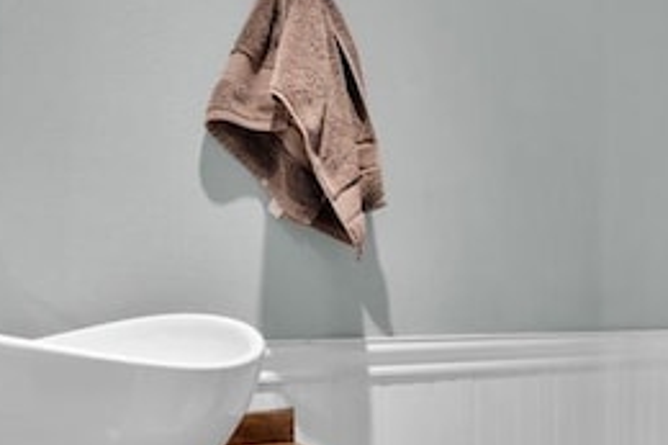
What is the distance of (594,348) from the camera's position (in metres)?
1.46

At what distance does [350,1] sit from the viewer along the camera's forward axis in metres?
1.38

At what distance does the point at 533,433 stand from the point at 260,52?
33.1 inches

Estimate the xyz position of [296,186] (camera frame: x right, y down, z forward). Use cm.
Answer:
(-5, -5, 122)

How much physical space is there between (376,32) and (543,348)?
26.3 inches

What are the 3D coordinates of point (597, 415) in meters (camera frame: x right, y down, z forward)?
(0.54, 0.39, 1.44)

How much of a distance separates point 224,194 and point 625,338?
867 millimetres

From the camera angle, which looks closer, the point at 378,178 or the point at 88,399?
the point at 88,399

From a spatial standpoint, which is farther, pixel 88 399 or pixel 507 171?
pixel 507 171

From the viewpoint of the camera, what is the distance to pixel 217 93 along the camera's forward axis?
1200 mm

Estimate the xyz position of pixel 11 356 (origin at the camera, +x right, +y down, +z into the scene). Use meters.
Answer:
(-0.22, 0.10, 0.55)

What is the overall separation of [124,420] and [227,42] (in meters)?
0.83

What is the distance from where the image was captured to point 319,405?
1241 mm

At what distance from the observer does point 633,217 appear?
62.0 inches

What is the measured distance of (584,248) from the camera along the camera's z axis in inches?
59.6

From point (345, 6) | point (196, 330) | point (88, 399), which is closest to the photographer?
point (88, 399)

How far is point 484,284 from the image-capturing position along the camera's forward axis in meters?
1.41

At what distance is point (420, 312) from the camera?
1.35m

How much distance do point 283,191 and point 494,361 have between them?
20.1 inches

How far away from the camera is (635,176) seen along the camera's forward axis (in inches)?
62.6

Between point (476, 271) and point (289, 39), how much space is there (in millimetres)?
539

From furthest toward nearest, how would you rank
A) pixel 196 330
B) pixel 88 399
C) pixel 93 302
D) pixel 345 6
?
pixel 345 6 > pixel 93 302 > pixel 196 330 > pixel 88 399

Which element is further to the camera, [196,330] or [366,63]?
[366,63]
